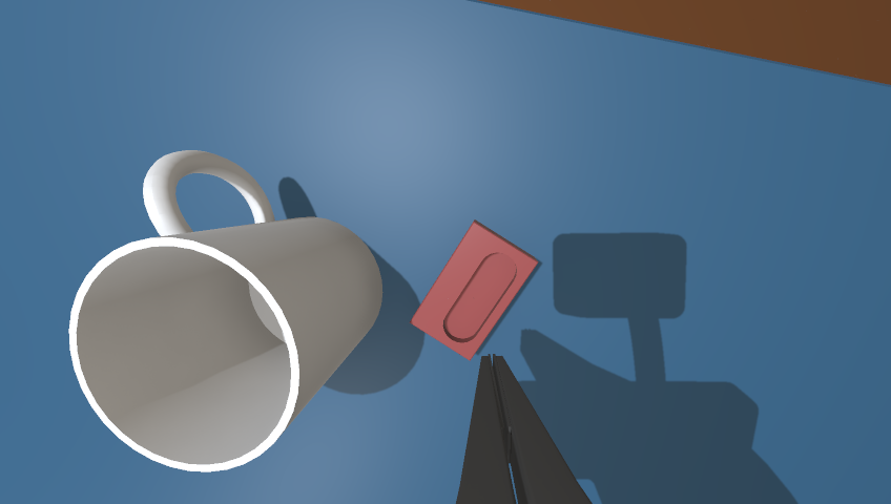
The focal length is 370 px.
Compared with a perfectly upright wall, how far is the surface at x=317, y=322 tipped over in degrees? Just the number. 0
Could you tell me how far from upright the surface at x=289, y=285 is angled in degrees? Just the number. 0
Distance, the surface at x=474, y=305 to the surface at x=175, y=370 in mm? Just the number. 149
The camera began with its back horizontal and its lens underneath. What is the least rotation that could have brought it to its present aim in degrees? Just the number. 11
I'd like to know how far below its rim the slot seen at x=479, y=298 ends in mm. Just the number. 6
